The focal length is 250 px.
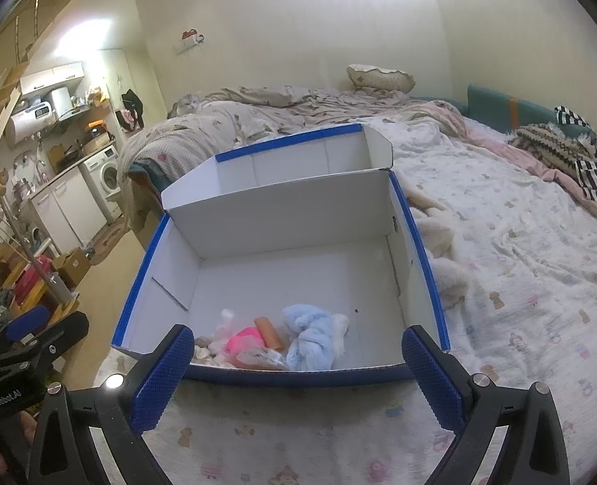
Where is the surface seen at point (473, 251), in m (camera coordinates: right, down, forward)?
(0.282, 0.011, 0.334)

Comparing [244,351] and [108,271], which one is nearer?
[244,351]

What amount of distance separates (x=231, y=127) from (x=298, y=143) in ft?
2.22

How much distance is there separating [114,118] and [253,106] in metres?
2.25

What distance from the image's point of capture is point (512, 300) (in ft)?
0.81

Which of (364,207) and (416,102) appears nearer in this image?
(364,207)

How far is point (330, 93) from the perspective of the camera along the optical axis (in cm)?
137.3

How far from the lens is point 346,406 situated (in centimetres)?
22.5

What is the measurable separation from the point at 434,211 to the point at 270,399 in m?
0.39

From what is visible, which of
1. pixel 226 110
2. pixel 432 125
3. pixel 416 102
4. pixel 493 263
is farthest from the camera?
pixel 416 102

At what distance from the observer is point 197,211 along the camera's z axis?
0.35m

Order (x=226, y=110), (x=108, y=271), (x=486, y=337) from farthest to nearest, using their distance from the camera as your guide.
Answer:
(x=108, y=271) → (x=226, y=110) → (x=486, y=337)

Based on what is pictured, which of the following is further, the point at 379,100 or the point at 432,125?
the point at 379,100

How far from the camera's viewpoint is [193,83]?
1398 mm

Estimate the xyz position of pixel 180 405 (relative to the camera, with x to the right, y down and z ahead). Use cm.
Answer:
(-15.3, 20.6, 24.6)

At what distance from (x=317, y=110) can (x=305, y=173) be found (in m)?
1.01

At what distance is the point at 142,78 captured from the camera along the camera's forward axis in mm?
2521

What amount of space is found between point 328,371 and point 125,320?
24.0 cm

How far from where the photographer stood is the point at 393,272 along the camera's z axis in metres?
0.33

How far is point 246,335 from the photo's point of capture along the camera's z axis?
0.29 meters

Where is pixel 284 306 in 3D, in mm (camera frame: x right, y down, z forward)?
(-19, 87, 334)

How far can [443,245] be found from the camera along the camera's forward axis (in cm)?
33.3

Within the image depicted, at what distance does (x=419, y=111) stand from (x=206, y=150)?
891 millimetres
